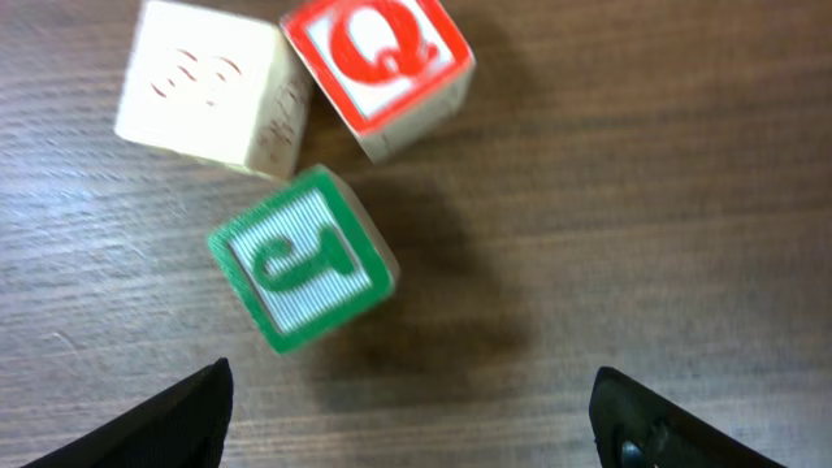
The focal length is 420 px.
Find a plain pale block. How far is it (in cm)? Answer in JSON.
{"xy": [217, 82], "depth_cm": 8.7}
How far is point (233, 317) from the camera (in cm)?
11.8
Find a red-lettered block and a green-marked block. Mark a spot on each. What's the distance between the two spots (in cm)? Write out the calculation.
Red-lettered block: at (382, 50), depth ≈ 8.6 cm
Green-marked block: at (302, 252), depth ≈ 8.7 cm
Offset across the image ≈ 4.5 cm
Depth offset = 8.7 - 8.6 = 0.1 cm
Total distance = √(offset across the image² + depth offset²) = √(4.5² + 0.1²) = 4.5 cm
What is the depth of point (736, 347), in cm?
11.6
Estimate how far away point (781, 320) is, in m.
0.115
